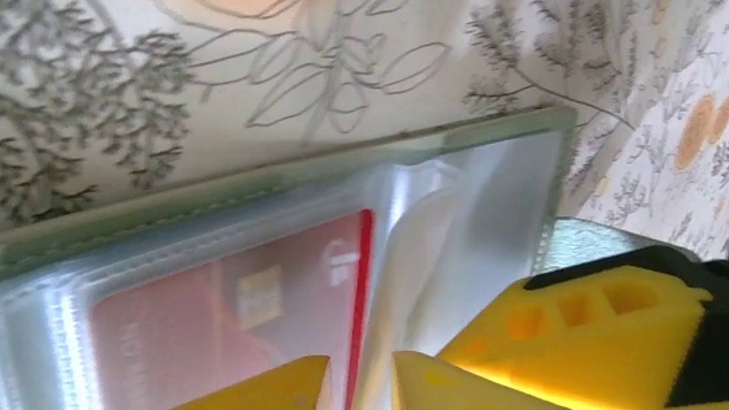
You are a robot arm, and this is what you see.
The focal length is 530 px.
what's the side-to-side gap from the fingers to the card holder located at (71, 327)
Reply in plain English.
The left/right gap between the gripper fingers and the card holder located at (71, 327) measures 1.7 inches to the left.

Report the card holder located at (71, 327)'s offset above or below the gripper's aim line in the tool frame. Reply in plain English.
In the gripper's frame, the card holder located at (71, 327) sits relative to its pointing line, up or down, at 0.8 inches up.

